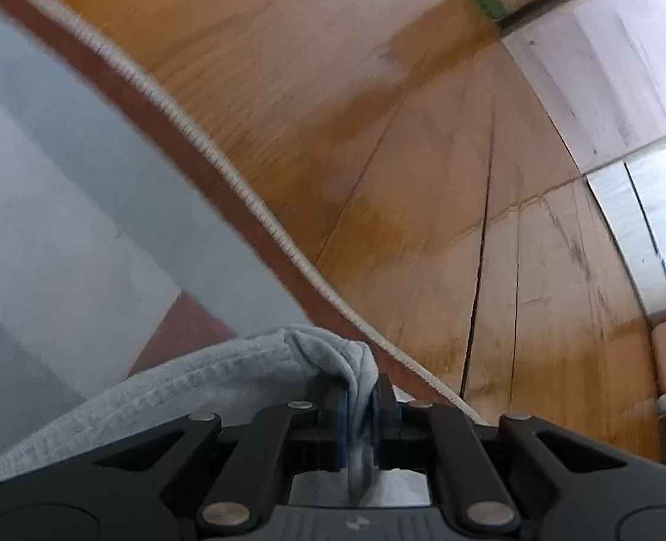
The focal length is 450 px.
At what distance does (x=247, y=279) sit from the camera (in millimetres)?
164

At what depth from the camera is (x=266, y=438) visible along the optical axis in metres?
0.082

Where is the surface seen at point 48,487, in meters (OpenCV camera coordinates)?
(-0.049, 0.036, 0.059)

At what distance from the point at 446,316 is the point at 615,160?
1.083m

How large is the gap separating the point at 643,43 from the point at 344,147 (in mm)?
1048

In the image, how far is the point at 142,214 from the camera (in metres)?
0.140

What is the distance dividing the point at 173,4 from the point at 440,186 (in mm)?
216

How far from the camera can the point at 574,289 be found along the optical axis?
0.525 m

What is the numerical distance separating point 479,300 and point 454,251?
1.50 inches

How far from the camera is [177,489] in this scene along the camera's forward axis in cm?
6.8

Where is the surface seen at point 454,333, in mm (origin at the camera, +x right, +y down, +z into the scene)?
(72, 38, 260)

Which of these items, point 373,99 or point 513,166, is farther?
point 513,166

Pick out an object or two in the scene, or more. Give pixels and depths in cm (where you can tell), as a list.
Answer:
- rug [206,148]: 16.7 cm
- pale grey garment [127,407]
- wooden floor [441,148]: 34.4 cm

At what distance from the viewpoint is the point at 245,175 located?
7.15 inches

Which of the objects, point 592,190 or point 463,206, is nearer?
point 463,206

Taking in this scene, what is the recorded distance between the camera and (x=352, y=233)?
0.221 m

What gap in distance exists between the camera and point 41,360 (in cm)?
10.2

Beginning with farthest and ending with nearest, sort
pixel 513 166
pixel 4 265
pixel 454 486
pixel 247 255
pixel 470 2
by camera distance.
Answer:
pixel 470 2 > pixel 513 166 > pixel 247 255 > pixel 4 265 > pixel 454 486
